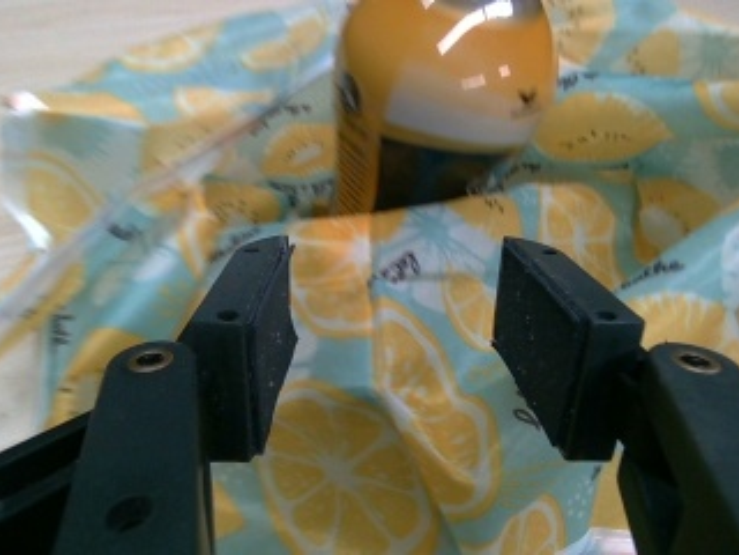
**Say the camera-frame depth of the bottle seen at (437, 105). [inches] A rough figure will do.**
Its depth is about 5 inches.

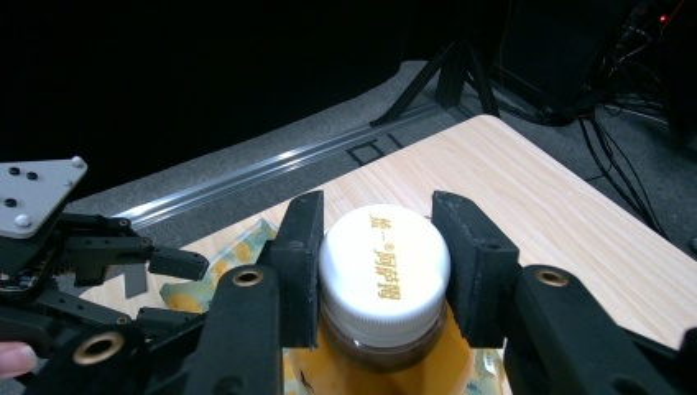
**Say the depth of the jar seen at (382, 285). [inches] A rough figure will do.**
Its depth is about 3 inches.

